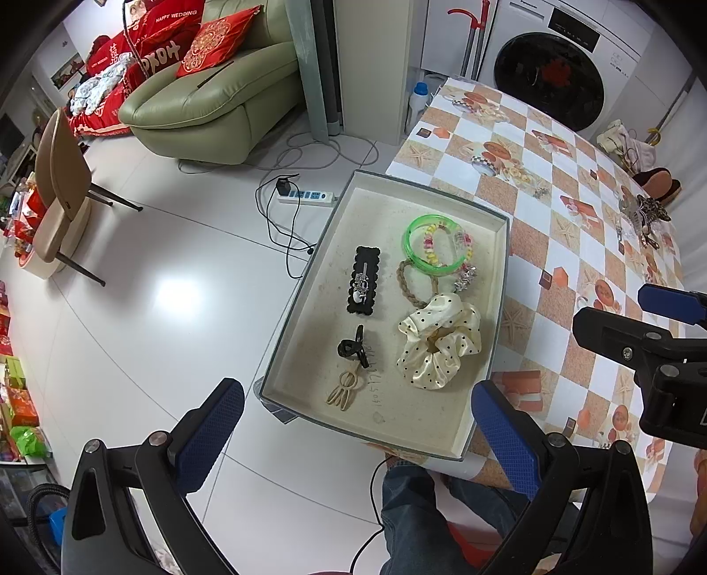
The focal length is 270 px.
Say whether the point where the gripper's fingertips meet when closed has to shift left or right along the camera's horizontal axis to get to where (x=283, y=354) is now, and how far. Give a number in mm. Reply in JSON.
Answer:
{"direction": "left", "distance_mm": 78}

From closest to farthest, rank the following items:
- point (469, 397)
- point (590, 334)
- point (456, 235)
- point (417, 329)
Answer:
point (590, 334) < point (417, 329) < point (469, 397) < point (456, 235)

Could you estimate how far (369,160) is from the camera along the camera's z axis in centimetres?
107.2

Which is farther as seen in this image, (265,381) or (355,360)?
(355,360)

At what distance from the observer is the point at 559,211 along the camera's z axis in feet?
1.12

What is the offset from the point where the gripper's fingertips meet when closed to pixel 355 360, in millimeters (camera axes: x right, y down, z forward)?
(-1, 24, 141)

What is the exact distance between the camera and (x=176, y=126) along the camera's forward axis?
73.8 cm

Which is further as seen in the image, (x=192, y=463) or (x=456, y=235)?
(x=456, y=235)

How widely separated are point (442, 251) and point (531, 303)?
0.455 feet

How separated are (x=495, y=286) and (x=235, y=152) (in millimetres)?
1010

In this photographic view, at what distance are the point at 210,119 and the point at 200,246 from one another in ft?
1.69

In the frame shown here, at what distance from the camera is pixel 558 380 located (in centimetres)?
27.2

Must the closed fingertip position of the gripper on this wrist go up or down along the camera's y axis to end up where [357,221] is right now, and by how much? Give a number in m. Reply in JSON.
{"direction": "up", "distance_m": 0.137}

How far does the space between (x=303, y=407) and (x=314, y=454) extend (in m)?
0.63

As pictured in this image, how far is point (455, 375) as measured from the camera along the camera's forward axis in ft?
0.90

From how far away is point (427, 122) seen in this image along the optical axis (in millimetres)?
394

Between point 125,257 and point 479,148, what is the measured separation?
150.1cm

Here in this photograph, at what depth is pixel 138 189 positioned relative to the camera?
111.2cm

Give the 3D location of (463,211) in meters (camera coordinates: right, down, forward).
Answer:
(0.139, -0.119, 0.323)

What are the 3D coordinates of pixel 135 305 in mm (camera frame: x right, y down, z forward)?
(-977, 15, 916)

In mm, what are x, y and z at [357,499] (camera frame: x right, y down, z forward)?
(2, 642, 722)

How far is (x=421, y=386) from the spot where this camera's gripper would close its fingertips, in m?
0.16

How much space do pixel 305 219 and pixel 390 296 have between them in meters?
0.79

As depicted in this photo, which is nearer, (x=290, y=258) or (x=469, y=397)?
(x=469, y=397)

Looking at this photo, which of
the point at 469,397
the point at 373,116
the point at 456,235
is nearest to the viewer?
the point at 469,397

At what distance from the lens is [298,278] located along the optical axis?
926 millimetres

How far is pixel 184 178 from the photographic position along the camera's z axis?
109.5 cm
